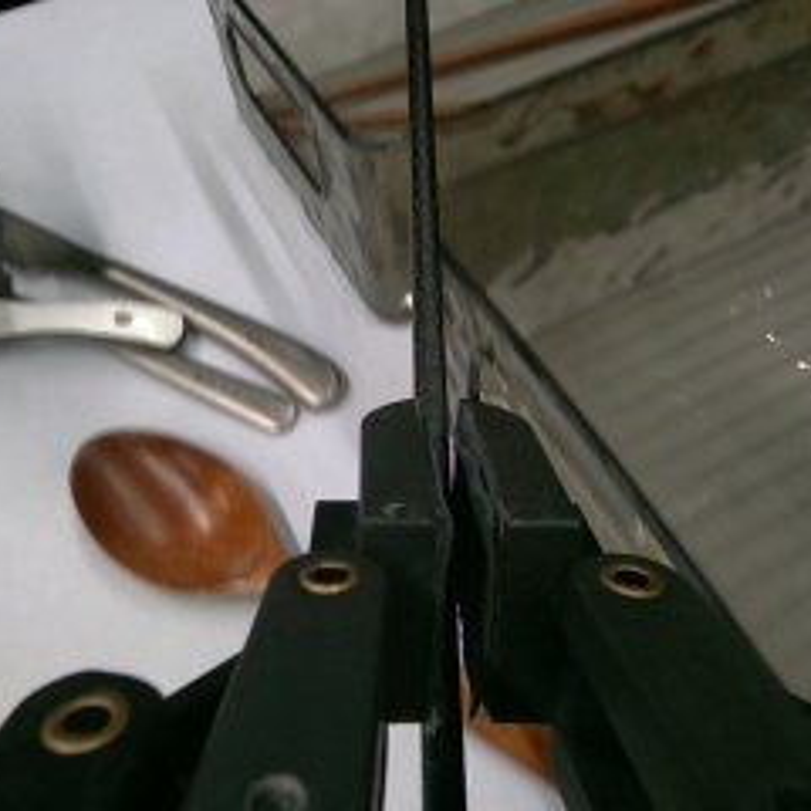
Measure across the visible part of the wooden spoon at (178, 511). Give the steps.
True size ≈ 3.9 cm
Opposite edges: (146, 577), (208, 453)
Apparent size = √((208 - 146)² + (577 - 453)²) = 139 px
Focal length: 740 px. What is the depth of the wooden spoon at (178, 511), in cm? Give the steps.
Depth = focal length · true size / apparent size = 740 · 3.9 / 139 = 20.8 cm
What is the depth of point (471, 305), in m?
0.164
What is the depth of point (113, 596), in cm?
21.4
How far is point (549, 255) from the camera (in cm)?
24.5
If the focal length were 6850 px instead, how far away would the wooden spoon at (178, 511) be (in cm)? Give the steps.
Depth = focal length · true size / apparent size = 6850 · 3.9 / 139 = 192.2 cm
